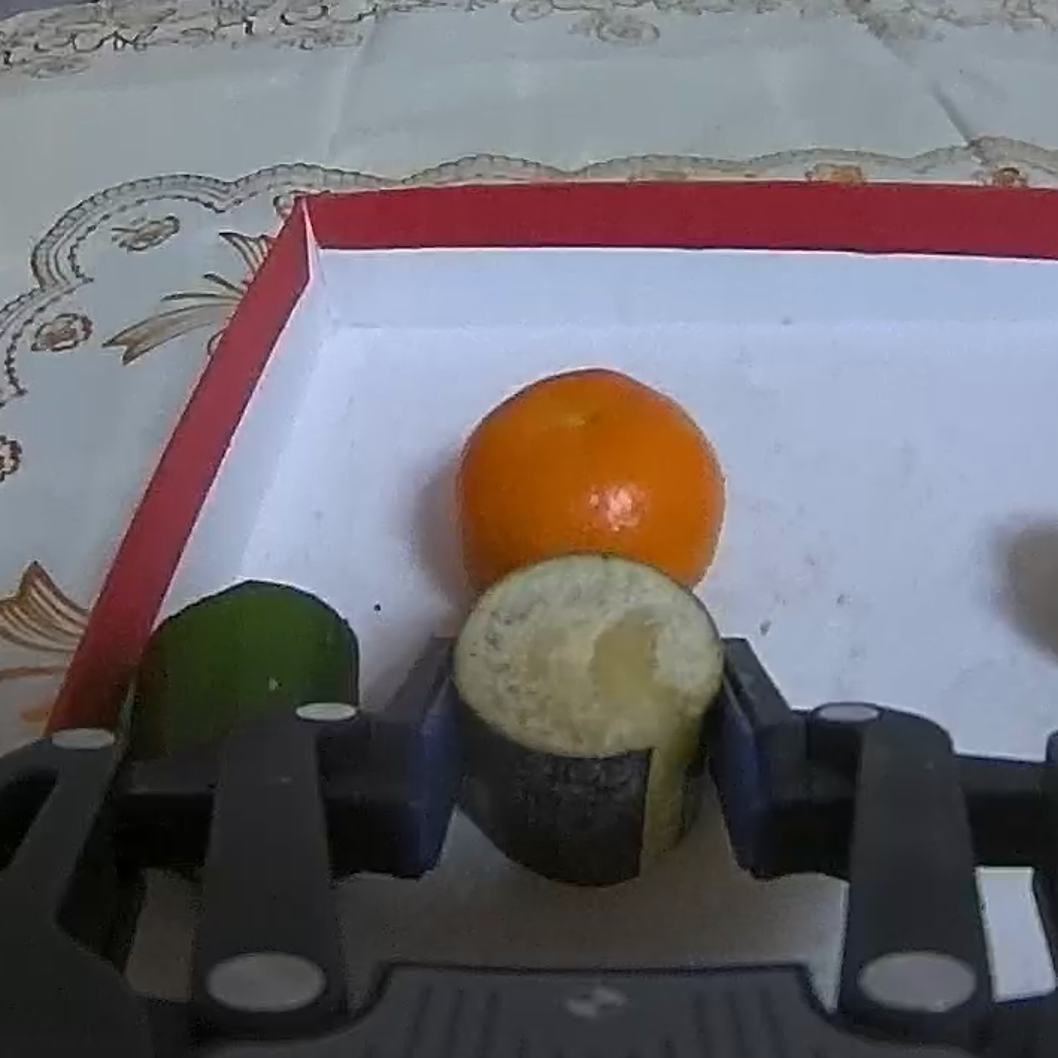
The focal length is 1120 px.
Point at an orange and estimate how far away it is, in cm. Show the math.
Position in the image: (588, 461)
Endpoints: (457, 478), (721, 476)
Span in pixels = sqrt((721 - 457)^2 + (478 - 476)^2) = 264 px
Actual span: about 4.3 cm
Depth = focal length * actual span / span in pixels = 1120 * 4.3 / 264 = 18.2 cm
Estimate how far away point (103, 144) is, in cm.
36.1
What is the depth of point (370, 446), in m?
0.23
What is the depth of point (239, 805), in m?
0.08
